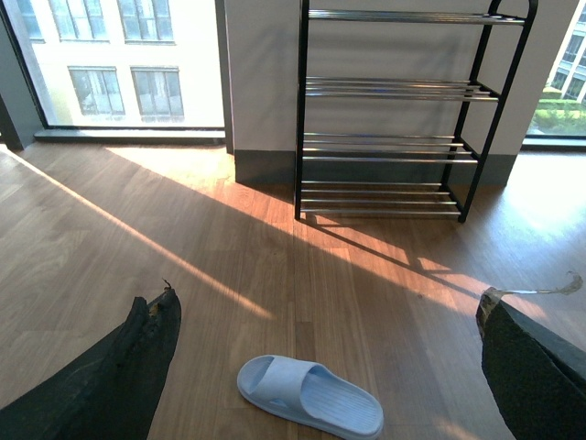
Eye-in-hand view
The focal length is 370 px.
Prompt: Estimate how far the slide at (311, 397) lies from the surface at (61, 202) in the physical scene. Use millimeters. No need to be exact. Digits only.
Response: 957

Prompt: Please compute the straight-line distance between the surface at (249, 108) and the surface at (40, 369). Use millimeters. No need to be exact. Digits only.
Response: 880

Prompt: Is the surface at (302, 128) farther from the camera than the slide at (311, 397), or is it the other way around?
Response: surface at (302, 128)

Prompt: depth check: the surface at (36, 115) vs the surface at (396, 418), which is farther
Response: surface at (36, 115)

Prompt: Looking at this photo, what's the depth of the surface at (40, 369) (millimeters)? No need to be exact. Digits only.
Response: 622

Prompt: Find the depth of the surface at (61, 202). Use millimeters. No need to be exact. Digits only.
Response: 1092

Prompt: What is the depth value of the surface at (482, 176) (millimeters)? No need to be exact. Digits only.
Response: 1273

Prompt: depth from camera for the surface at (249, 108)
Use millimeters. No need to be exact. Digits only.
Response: 1170

